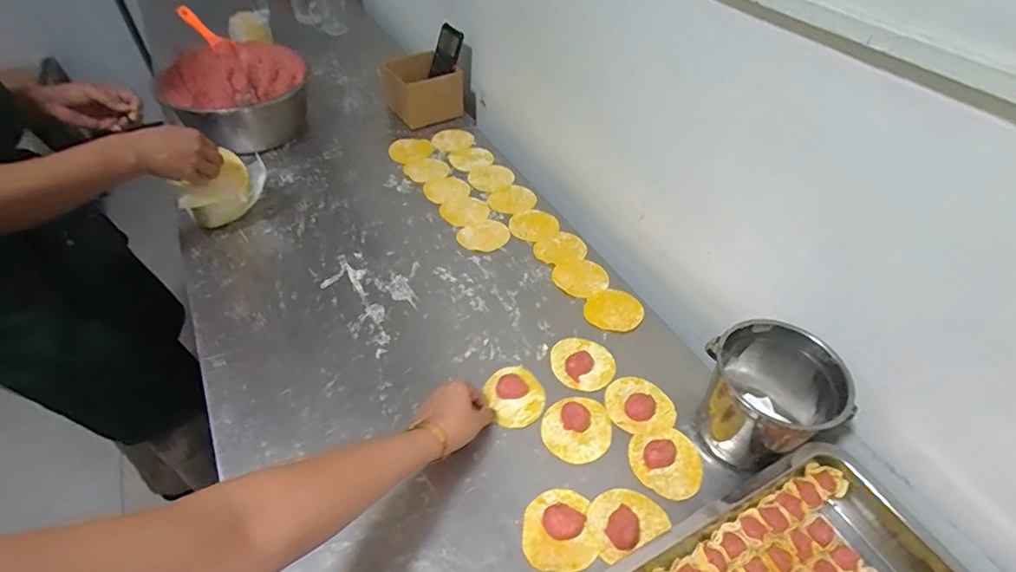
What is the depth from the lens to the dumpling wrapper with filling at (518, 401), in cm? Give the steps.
Opposite edges: (483, 396), (546, 396)
Actual size across the view ≈ 7.8 cm
Apparent size = 546 - 483 = 63 px
Focal length ≈ 510 px
Distance from the camera = focal length · actual size / apparent size = 510 · 7.8 / 63 = 63.1 cm
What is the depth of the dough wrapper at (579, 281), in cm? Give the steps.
Opposite edges: (551, 278), (609, 278)
Actual size across the view ≈ 9.1 cm
Apparent size = 609 - 551 = 58 px
Distance from the camera = focal length · actual size / apparent size = 510 · 9.1 / 58 = 80.0 cm
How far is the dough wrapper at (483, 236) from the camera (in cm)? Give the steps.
Opposite edges: (458, 243), (509, 230)
Actual size across the view ≈ 9.0 cm
Apparent size = √((509 - 458)² + (243 - 230)²) = 53 px
Distance from the camera = focal length · actual size / apparent size = 510 · 9.0 / 53 = 86.6 cm
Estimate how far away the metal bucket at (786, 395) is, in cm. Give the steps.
Opposite edges: (697, 410), (856, 410)
Actual size across the view ≈ 18.4 cm
Apparent size = 856 - 697 = 159 px
Distance from the camera = focal length · actual size / apparent size = 510 · 18.4 / 159 = 59.0 cm
